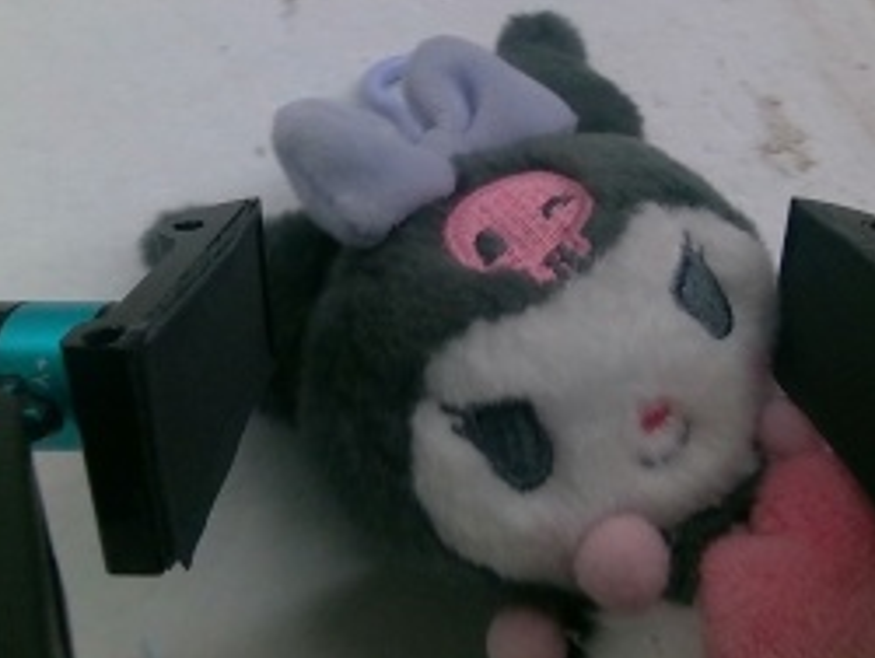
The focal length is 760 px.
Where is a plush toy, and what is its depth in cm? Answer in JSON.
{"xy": [551, 425], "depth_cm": 8.7}
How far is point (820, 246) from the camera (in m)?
0.091
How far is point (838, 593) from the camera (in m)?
0.080
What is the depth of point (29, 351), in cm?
7.5
